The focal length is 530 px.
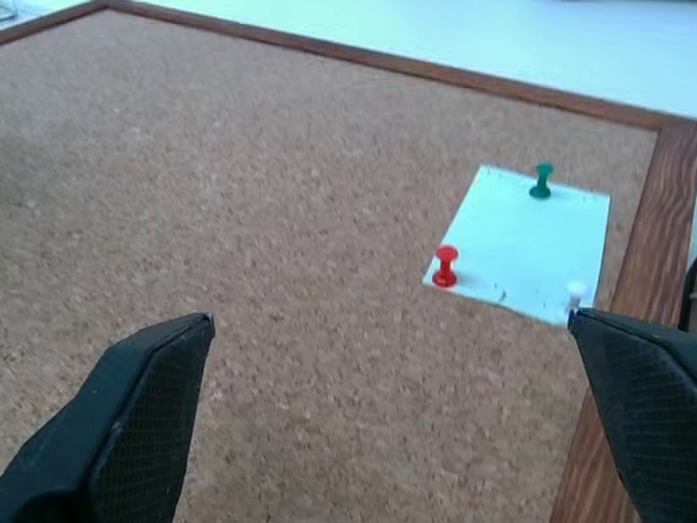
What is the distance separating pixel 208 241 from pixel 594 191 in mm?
145

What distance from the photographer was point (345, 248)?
0.174 m

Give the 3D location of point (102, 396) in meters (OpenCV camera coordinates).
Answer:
(-0.032, 0.018, 0.067)

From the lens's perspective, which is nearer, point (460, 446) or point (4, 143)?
point (460, 446)

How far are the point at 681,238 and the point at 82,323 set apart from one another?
192 millimetres

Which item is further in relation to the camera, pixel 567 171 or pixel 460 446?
pixel 567 171

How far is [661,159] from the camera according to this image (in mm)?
218

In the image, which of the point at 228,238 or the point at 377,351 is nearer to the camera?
the point at 377,351

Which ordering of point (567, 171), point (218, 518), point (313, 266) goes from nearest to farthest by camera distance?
1. point (218, 518)
2. point (313, 266)
3. point (567, 171)

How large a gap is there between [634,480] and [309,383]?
7.7 centimetres

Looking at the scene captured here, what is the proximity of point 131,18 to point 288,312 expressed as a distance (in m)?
0.297

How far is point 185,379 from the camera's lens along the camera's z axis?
8.6 centimetres

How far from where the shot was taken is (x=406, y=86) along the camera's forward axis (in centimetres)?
27.2

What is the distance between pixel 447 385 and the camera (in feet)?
0.441

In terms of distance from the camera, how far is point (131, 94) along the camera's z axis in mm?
262

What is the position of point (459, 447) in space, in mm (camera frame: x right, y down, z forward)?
(26, 43, 121)

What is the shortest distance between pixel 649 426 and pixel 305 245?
0.389ft

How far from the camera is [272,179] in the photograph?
0.670 feet

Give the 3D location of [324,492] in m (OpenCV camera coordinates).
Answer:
(-0.005, 0.050, 0.112)

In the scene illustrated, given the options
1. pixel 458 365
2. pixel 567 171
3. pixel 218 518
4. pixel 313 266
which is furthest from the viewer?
pixel 567 171

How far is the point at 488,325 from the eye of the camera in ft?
0.493

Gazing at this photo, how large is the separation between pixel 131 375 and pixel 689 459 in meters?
0.075

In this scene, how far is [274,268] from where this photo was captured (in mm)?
167
